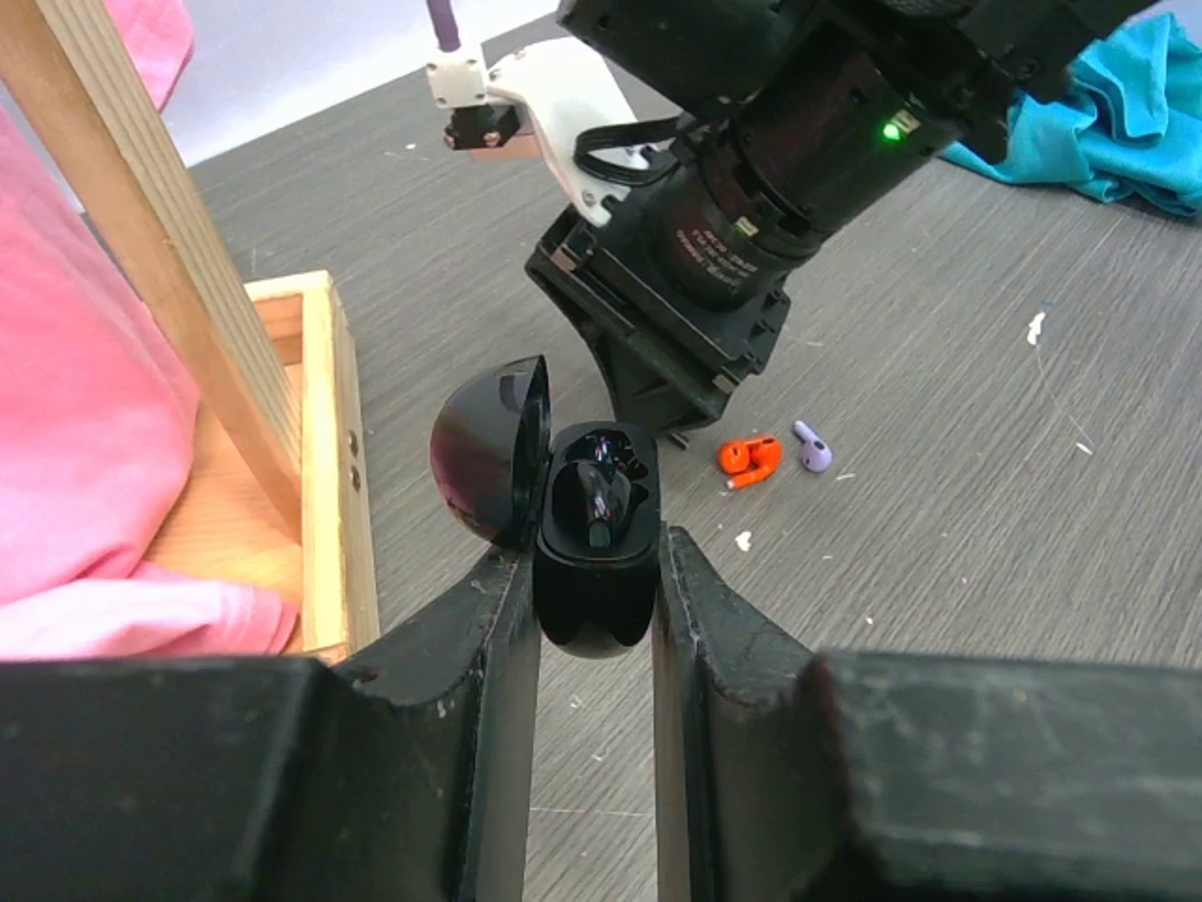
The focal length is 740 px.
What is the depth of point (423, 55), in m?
0.673
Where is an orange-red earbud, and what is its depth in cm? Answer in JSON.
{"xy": [748, 461], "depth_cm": 35.6}
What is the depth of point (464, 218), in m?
0.504
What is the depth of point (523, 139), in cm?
26.8
